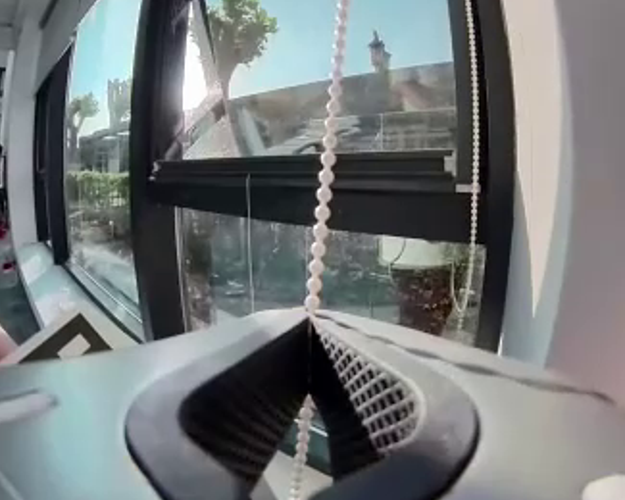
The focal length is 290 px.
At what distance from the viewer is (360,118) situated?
0.43 m

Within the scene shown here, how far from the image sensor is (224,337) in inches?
3.55

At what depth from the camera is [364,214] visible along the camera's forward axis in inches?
17.71

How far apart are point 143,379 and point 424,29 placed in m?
0.49

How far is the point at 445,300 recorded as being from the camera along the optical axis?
18.92 inches

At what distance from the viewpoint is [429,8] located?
0.32 m

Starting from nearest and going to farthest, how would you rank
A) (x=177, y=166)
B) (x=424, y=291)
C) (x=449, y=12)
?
1. (x=449, y=12)
2. (x=424, y=291)
3. (x=177, y=166)

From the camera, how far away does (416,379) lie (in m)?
0.07

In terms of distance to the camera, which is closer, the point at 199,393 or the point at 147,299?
the point at 199,393

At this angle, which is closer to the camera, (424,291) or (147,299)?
(424,291)

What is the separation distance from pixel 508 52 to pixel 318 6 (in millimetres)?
354

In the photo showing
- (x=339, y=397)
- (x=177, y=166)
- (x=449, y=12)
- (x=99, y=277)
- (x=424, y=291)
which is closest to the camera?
(x=339, y=397)

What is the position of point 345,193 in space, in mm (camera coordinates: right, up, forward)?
(53, 89, 455)

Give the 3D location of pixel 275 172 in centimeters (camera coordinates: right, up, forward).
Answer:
(-6.8, 14.1, 51.6)

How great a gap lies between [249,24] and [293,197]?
403mm

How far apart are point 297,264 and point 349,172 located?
0.27 meters

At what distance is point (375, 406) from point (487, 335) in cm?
36.3

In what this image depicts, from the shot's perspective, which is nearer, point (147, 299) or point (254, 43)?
point (254, 43)

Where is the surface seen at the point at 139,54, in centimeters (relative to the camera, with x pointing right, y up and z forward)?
(-50.8, 52.8, 62.8)

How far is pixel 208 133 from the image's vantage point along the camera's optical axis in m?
0.63

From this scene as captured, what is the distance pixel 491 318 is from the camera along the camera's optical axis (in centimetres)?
35.8

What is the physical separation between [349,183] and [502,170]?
0.736 ft

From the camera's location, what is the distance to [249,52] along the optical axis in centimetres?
51.5
